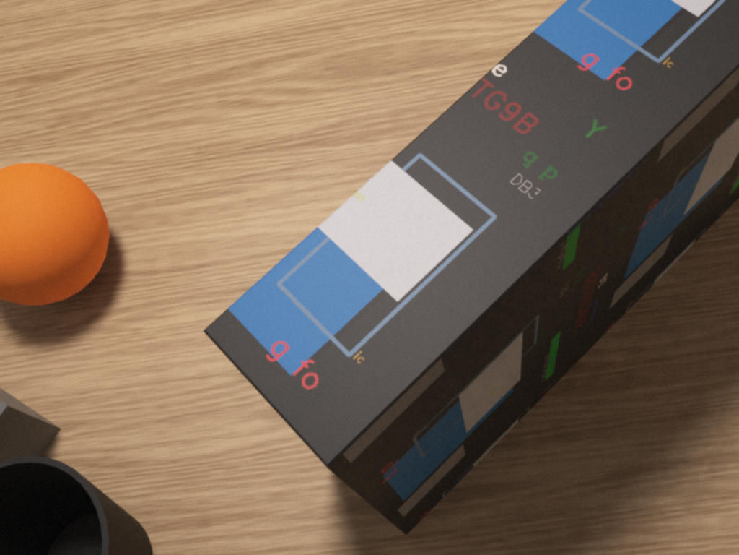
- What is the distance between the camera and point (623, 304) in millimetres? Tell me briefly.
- Approximately 422 millimeters.
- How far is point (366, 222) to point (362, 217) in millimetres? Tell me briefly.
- Looks like 2 millimeters.
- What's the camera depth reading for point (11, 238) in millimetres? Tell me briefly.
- About 440 millimeters.
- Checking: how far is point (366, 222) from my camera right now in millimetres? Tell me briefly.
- Depth: 264 millimeters.
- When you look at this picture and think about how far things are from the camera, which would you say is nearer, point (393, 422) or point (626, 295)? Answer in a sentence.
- Point (393, 422) is closer to the camera.
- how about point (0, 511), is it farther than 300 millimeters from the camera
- yes
